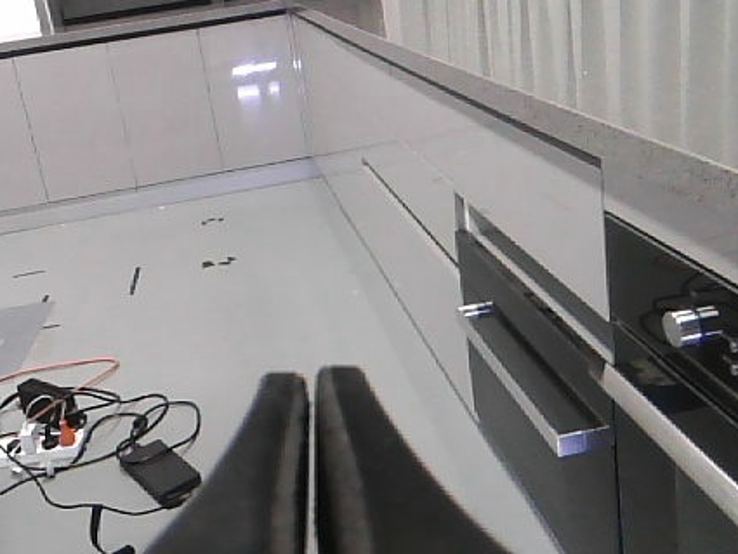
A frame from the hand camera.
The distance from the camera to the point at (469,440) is 1.62 meters.
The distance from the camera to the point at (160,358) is 2.12 meters.
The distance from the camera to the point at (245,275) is 2.79 meters.
